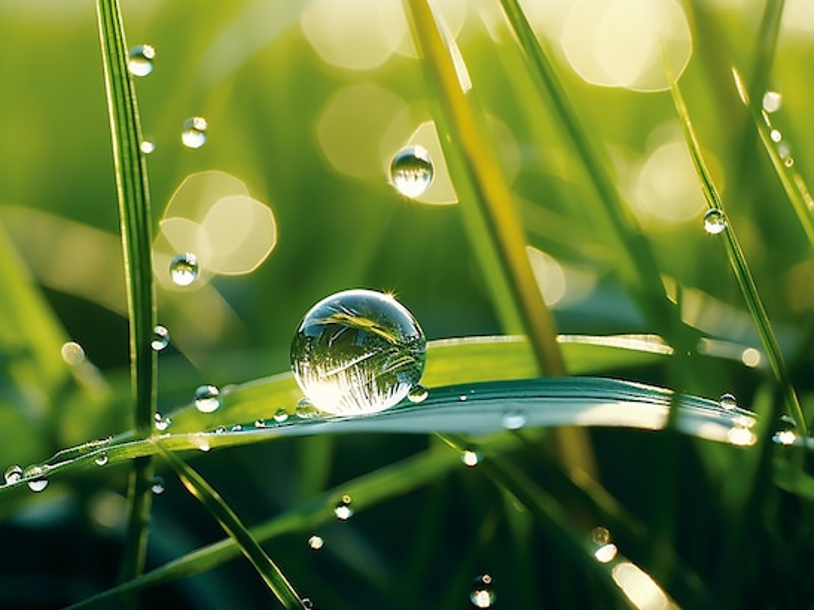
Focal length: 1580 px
Let me check the distance from the tiny water bead at (357, 353) to the green grass blade at (741, 271).
Answer:
approx 1.5 cm
Quick one: depth of the tiny water bead at (357, 353)?
Answer:
It's 6.3 cm away.
Give me the range from the camera to the green grass blade at (741, 271).
Answer:
It's about 6.0 cm away.
In three-dimensional space, how far apart are point (470, 171) and point (683, 415)?
Answer:
About 1.6 cm apart.
Distance from point (679, 356) to point (235, 412)?
Answer:
Close to 1.8 cm.
